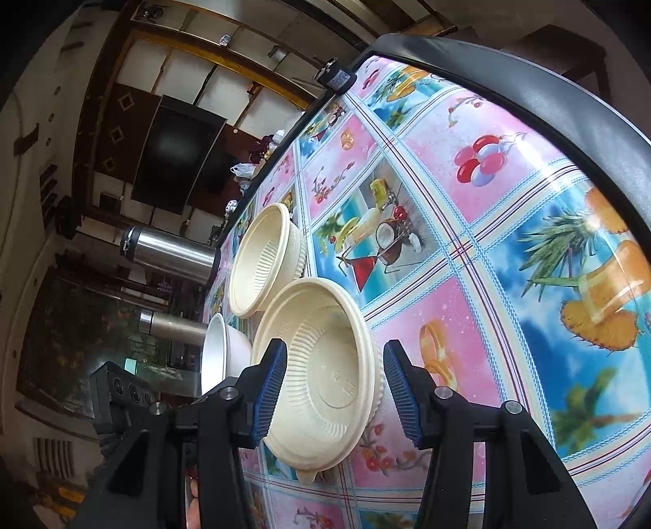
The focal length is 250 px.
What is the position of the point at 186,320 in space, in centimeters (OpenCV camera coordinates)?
(-36.4, 10.0, 54.5)

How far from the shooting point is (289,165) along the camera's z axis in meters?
0.44

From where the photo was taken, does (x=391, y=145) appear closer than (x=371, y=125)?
Yes

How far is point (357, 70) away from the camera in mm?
360

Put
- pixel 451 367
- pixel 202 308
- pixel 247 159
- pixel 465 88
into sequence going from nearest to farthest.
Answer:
pixel 451 367, pixel 465 88, pixel 202 308, pixel 247 159

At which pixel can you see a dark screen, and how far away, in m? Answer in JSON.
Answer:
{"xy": [179, 155], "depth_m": 1.844}

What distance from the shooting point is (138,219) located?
2.33 meters

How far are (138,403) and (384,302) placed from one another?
0.797 feet

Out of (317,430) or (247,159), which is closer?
(317,430)

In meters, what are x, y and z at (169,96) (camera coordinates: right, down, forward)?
(-1.377, -1.546, 1.336)

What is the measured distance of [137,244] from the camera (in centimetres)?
51.1

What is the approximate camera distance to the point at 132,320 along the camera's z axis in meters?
2.59

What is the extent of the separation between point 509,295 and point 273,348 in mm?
124

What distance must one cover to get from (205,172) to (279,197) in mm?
2344

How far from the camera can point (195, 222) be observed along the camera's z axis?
2.67 metres

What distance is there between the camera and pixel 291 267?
25.8cm

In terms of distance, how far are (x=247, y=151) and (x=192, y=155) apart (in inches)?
21.78

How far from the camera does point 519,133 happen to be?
0.373 feet

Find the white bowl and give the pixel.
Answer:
(222,354)
